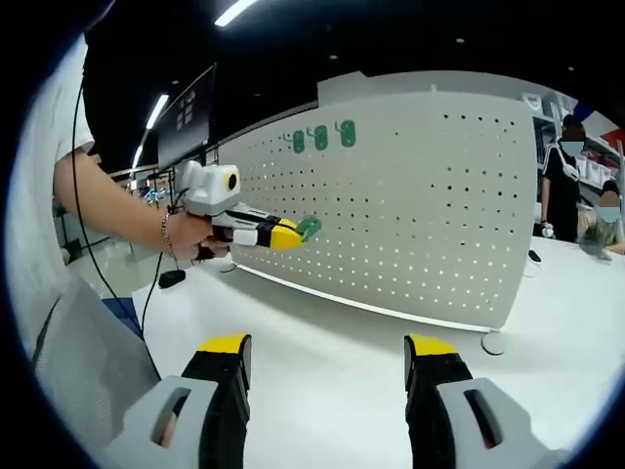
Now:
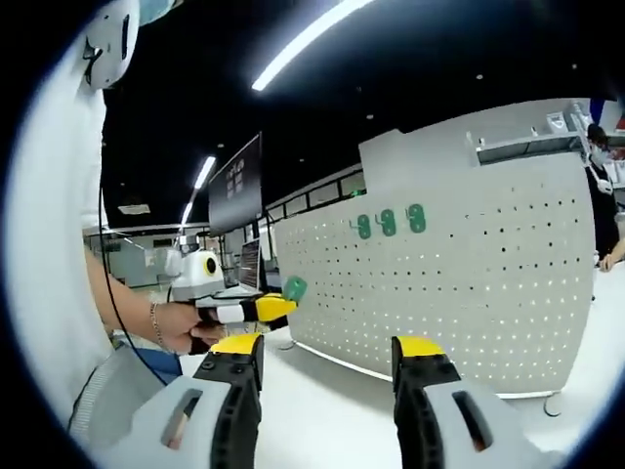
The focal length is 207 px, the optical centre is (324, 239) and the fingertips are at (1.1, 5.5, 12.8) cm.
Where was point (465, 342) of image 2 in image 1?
[407, 273]
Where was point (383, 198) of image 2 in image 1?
[331, 114]
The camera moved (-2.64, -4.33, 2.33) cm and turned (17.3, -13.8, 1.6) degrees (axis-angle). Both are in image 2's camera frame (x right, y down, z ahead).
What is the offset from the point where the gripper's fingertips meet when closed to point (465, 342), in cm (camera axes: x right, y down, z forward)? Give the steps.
Match in image 1: (407, 273)
Lens distortion: too large to triangulate
Depth ≈ 23.5 cm
Right of the camera ≈ 21.8 cm
Down from the camera ≈ 15.8 cm
From the fingertips = (right, down, depth) - fingertips = (21.8, 15.8, 23.5) - (1.1, 5.5, 12.8) = (20.7, 10.3, 10.7) cm
Between the fingers? no
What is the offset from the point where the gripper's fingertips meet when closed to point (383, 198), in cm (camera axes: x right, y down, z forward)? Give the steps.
Match in image 1: (331, 114)
Lens distortion: too large to triangulate
Depth ≈ 33.4 cm
Right of the camera ≈ 10.0 cm
Down from the camera ≈ -6.9 cm
From the fingertips = (right, down, depth) - fingertips = (10.0, -6.9, 33.4) - (1.1, 5.5, 12.8) = (8.9, -12.4, 20.6) cm
Between the fingers? no
